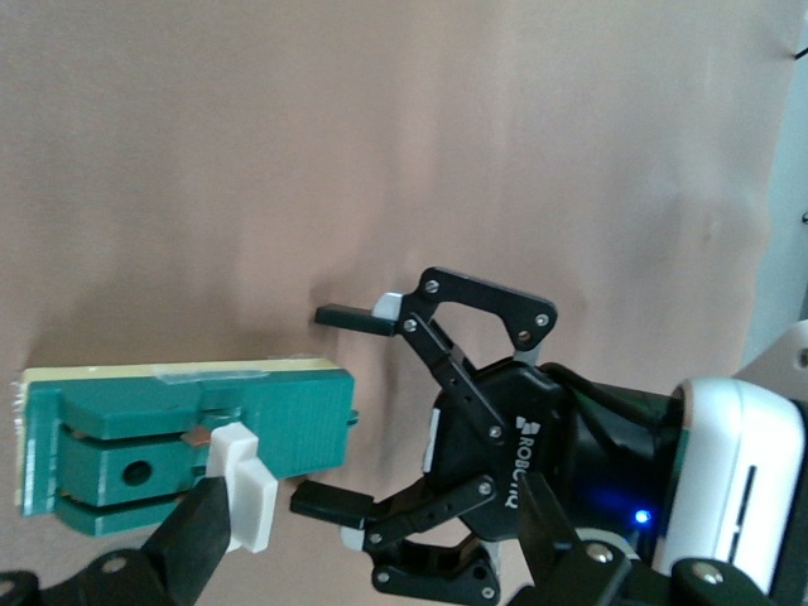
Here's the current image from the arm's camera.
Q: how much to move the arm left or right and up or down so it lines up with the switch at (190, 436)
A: 0.064 m to the left, 0.014 m up
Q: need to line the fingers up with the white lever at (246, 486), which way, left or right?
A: left
